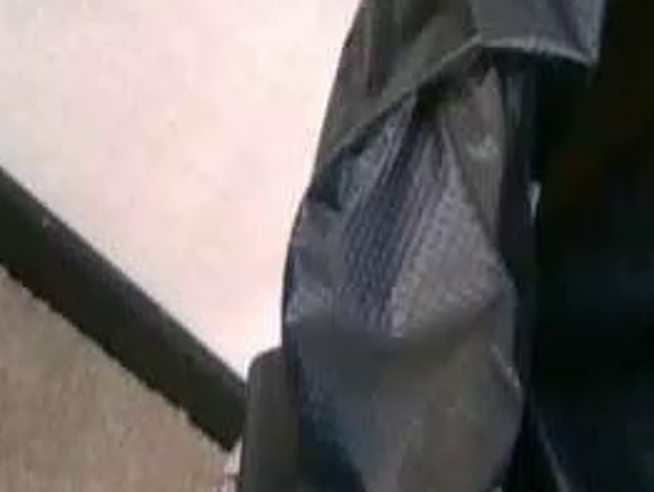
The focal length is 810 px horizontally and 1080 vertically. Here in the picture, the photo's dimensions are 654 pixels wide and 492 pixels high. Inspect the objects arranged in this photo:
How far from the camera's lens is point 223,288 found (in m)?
0.52

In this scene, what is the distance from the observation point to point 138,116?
0.43 metres

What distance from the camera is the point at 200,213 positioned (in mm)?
477

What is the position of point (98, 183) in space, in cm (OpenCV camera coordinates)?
(-13.3, -2.6, 46.7)

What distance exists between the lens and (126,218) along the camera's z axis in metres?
0.48

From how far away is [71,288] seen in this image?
51.3 centimetres

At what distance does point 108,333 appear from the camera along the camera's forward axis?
0.54m

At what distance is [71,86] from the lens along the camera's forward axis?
42.7 cm

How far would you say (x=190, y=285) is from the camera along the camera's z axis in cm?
51.7

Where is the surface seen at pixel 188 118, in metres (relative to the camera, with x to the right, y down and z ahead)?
(-0.074, -0.050, 0.435)

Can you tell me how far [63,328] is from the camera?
52.6 cm
